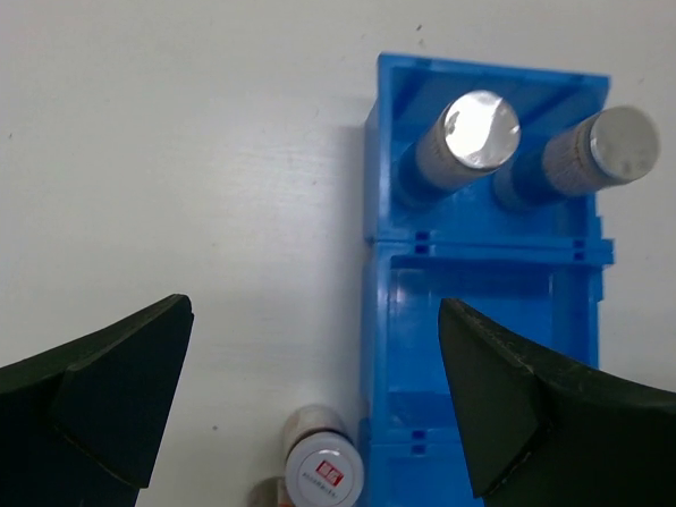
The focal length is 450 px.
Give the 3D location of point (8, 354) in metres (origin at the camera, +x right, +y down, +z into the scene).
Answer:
(-0.303, 0.093, 0.397)

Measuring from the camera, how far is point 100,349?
9.5 cm

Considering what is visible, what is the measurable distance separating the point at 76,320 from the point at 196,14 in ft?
1.07

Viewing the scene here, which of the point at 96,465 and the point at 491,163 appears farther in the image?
the point at 491,163

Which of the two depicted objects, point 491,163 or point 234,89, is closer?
point 491,163

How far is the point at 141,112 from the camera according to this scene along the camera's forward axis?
0.43 metres

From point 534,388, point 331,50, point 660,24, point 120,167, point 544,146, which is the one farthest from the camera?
point 660,24

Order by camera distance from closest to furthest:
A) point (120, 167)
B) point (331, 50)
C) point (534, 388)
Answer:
point (534, 388) → point (120, 167) → point (331, 50)

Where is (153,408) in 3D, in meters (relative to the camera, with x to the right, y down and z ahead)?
(-0.050, 0.042, 0.119)

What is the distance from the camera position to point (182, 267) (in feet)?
1.40

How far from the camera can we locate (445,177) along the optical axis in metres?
0.35

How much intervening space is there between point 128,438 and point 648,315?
557mm

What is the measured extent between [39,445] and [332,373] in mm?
379

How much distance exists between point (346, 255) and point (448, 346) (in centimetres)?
31.5

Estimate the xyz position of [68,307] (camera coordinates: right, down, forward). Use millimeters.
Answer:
(-253, 51, 408)

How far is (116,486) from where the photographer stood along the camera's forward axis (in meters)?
0.10

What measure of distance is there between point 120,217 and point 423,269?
0.987 ft

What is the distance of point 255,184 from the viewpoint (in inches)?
17.48

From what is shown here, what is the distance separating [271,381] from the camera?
43.0 centimetres

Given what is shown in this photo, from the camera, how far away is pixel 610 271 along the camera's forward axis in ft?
1.62

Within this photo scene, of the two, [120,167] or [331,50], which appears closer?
[120,167]

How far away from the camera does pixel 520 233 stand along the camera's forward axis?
1.573 ft

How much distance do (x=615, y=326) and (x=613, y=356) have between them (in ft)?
0.11
